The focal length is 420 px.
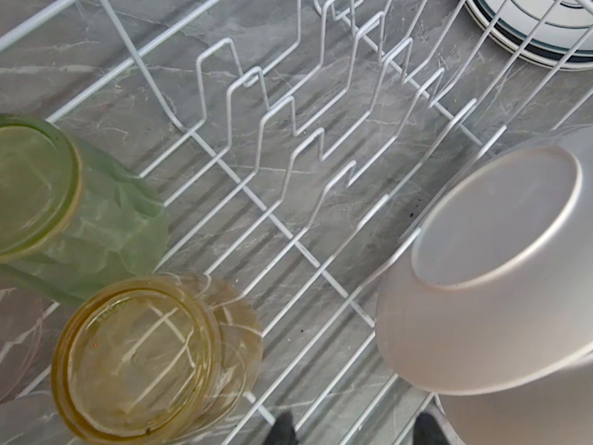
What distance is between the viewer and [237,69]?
1.121 feet

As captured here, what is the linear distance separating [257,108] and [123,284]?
18.3 cm

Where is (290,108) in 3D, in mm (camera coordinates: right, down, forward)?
(-3, -84, 333)

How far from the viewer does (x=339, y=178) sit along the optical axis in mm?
318

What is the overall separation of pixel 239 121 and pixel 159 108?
0.195 feet

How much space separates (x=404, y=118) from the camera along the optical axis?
329mm

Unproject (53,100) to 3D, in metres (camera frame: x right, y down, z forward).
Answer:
(-0.176, -0.085, 0.338)

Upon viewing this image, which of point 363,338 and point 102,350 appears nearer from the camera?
point 102,350

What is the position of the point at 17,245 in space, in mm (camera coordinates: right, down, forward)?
(-114, 8, 196)

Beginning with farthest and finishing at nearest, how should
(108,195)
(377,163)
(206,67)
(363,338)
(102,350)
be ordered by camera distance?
1. (206,67)
2. (377,163)
3. (363,338)
4. (108,195)
5. (102,350)

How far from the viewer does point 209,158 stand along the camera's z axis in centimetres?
32.4

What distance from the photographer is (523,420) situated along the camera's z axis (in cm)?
18.3

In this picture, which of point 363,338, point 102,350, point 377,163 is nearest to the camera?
point 102,350

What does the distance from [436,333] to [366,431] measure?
11.7cm

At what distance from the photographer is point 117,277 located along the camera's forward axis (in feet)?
0.832

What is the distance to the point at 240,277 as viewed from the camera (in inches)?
12.02

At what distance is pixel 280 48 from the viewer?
1.135 feet

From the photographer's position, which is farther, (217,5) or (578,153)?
(217,5)

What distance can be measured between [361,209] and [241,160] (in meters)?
0.096

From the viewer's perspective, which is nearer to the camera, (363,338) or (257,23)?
(363,338)

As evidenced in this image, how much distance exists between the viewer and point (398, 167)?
32.1cm

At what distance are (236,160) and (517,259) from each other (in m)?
0.212

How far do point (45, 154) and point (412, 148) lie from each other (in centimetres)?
23.6
